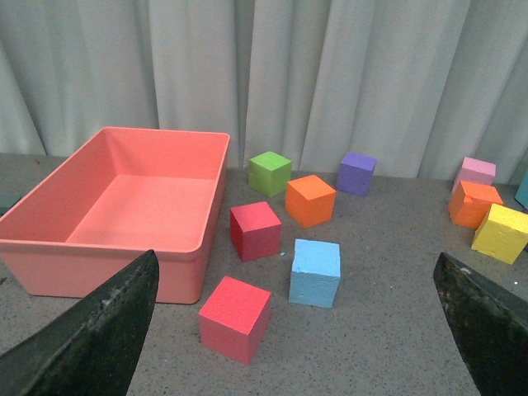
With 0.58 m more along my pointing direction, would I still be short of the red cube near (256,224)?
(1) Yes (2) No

(2) No

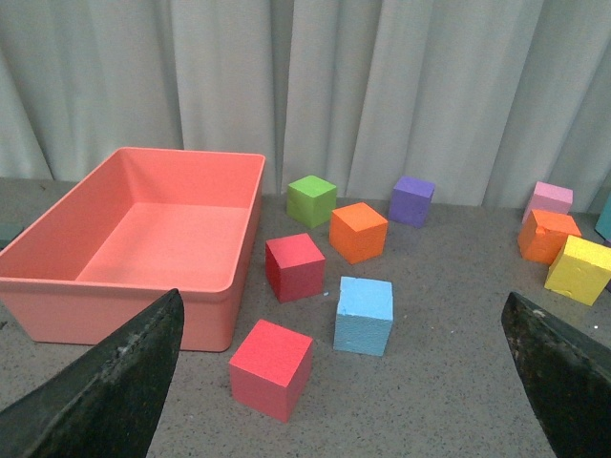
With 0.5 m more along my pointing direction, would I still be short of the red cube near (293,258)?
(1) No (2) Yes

(1) No

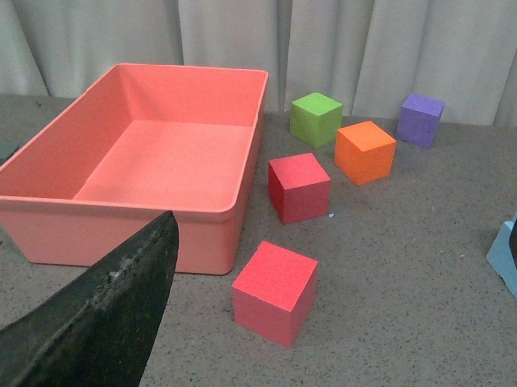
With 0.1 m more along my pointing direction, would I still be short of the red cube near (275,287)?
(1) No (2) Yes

(2) Yes

